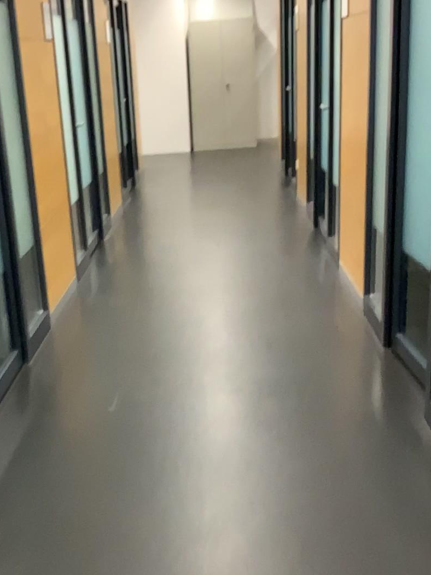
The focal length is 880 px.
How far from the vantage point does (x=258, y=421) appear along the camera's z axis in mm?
3594

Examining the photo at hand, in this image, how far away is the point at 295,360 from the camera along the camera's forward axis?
4.28 meters

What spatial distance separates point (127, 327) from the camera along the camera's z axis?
4.92m

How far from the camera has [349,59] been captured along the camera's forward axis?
5.09 metres

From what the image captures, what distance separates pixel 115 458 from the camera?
10.9 feet

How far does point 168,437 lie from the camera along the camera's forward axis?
3.48 m

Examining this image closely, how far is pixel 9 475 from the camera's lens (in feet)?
10.5

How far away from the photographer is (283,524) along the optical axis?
278 cm
